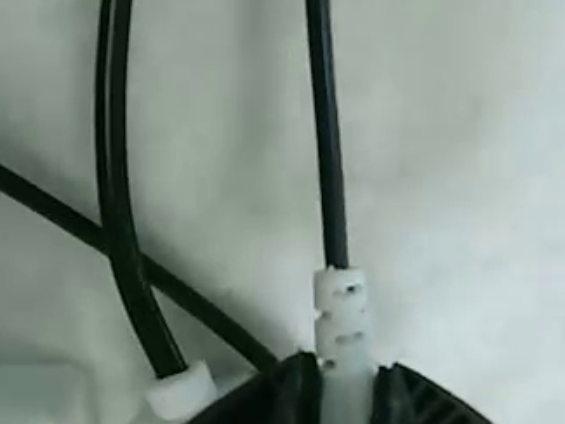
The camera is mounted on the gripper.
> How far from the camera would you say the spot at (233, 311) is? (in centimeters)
Approx. 14.7 centimeters
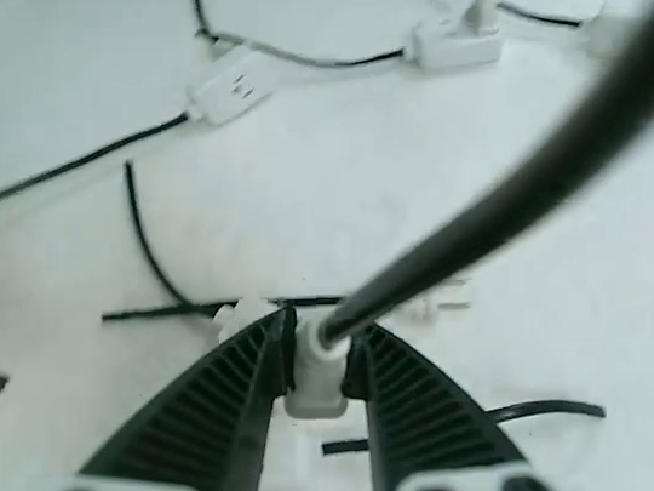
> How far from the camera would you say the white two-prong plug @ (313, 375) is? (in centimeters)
Approx. 12.3 centimeters
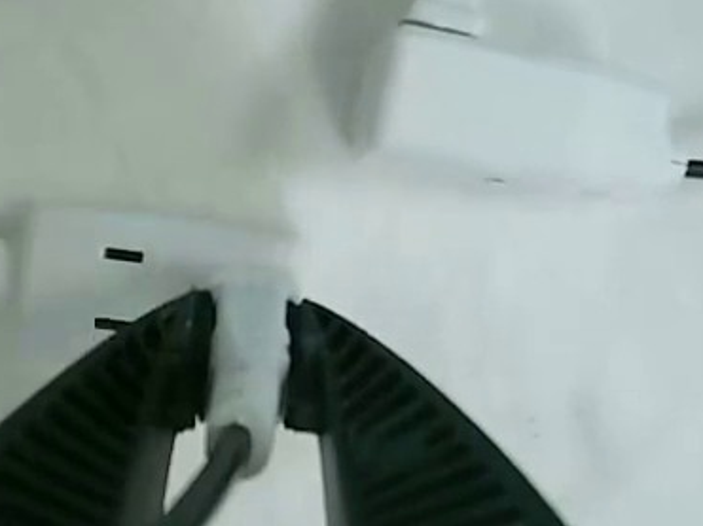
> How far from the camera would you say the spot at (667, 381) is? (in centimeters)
Approx. 17.5 centimeters
